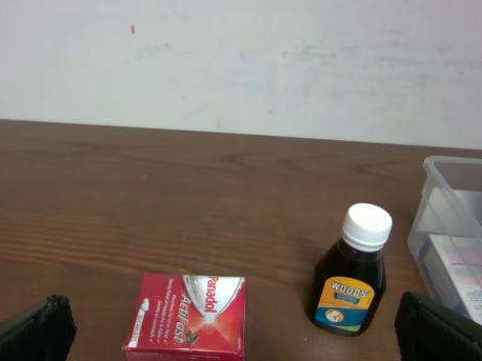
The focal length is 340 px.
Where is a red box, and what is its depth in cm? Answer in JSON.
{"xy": [185, 341], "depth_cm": 23.8}
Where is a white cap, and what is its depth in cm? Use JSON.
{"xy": [367, 222], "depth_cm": 22.9}
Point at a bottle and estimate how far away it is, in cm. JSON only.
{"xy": [348, 275], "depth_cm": 24.5}
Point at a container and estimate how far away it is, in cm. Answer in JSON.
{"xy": [473, 277], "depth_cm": 26.8}
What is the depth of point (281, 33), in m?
0.530
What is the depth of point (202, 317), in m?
0.253
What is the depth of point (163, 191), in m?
0.455
